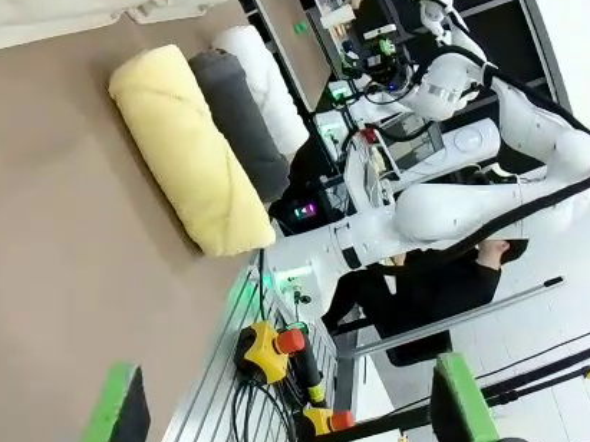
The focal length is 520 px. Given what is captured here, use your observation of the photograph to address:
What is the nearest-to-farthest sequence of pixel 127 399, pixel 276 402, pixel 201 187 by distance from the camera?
pixel 127 399, pixel 201 187, pixel 276 402

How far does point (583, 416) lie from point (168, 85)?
2.776m

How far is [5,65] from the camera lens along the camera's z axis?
33.5 cm

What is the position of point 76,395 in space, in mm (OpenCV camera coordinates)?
(-139, 111, 299)

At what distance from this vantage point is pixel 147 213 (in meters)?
0.457

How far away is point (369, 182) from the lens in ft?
8.801

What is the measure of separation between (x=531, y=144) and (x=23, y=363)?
40.52 inches

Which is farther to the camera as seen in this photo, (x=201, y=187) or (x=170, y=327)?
(x=201, y=187)

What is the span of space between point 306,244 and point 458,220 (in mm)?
310

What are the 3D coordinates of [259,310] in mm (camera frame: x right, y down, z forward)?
(-67, 167, 961)

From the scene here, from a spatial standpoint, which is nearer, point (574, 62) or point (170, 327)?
point (170, 327)

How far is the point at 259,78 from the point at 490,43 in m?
4.008

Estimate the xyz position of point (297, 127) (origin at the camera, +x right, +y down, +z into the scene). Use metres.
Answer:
(0.005, -0.151, 0.830)

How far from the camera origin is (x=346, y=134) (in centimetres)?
232.4

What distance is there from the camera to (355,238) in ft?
3.366

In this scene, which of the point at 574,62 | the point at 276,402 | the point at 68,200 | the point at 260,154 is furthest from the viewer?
the point at 574,62

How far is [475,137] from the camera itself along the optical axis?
4248mm

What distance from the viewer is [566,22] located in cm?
374.0

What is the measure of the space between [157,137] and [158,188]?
0.055m

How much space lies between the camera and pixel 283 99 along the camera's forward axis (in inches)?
31.88

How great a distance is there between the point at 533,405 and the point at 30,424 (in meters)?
2.916

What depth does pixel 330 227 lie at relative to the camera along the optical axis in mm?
1066

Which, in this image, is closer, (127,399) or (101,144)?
(127,399)
